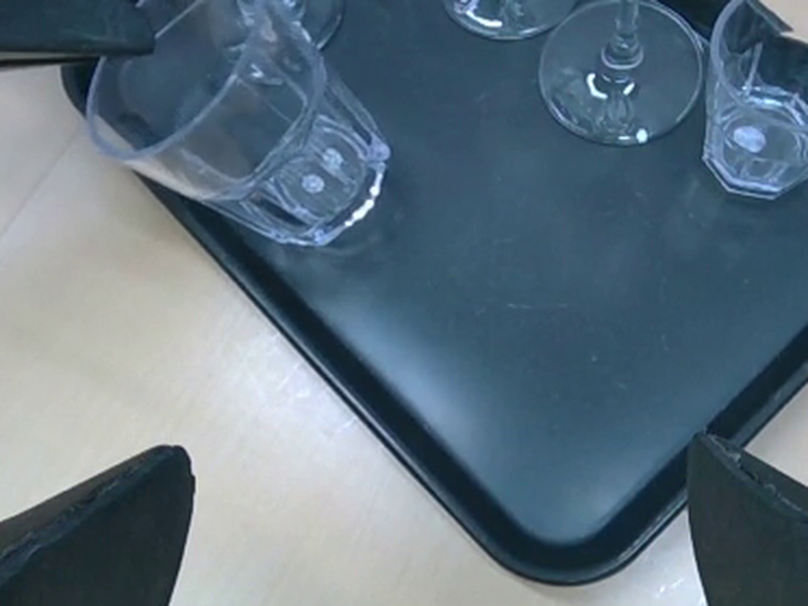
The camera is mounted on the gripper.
<question>Give the straight-line distance between the small tumbler located at (789, 83) and the tool tip. Roughly is fine. Tell me briefly.</question>
<answer>Distance is 274 mm.</answer>
